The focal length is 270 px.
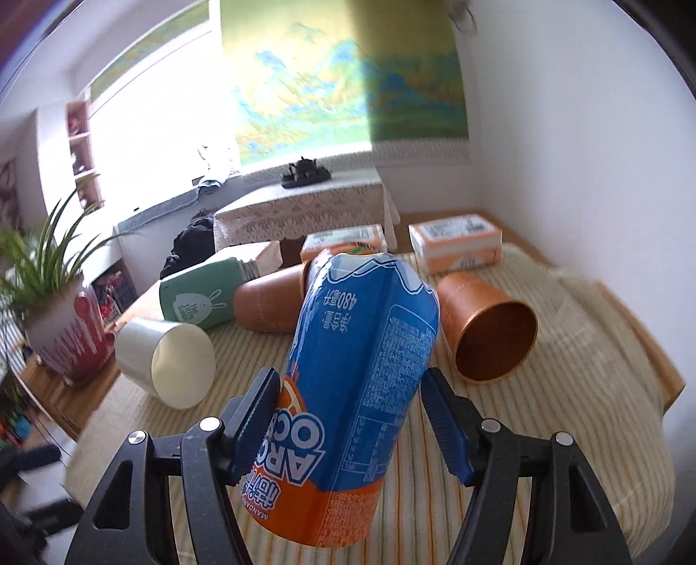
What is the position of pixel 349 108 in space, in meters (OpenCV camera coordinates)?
(0.003, -1.122, 1.272)

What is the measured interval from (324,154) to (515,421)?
164.1 centimetres

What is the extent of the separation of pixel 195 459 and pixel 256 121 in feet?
5.884

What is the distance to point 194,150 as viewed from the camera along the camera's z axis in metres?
1.484

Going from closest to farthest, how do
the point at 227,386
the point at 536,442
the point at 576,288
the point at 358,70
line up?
the point at 536,442 → the point at 227,386 → the point at 576,288 → the point at 358,70

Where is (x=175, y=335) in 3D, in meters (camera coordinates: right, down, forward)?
(-0.139, 0.028, 0.181)

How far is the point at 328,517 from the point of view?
0.074 m

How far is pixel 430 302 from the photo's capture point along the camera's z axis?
0.352 feet

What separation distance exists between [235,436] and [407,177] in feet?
5.507

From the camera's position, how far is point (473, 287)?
0.621 feet

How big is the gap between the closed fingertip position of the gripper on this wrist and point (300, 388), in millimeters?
43

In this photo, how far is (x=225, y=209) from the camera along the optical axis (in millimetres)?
1015

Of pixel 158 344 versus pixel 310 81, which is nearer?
pixel 158 344

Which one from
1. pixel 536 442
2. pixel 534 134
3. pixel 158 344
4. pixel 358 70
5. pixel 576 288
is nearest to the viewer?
pixel 536 442

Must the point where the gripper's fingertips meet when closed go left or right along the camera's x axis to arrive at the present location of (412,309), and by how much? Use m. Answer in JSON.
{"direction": "right", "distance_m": 0.023}

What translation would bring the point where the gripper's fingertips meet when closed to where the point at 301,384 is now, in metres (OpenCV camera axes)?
(-0.018, -0.006, -0.038)

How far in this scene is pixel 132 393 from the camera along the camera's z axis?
0.208m

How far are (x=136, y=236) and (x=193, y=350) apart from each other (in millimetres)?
2381

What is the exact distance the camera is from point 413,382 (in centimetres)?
10.2

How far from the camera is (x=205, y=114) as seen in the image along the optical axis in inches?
51.67

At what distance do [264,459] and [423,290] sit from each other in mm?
93

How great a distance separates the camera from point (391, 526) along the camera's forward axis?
0.355ft

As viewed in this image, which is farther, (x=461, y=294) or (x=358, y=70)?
(x=358, y=70)

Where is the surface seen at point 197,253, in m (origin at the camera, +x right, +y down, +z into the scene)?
(-0.780, -0.244, 1.208)

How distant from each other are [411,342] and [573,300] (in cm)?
27.6

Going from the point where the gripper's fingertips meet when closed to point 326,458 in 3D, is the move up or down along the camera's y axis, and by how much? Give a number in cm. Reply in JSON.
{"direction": "down", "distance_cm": 1.9}

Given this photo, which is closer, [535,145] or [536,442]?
[536,442]
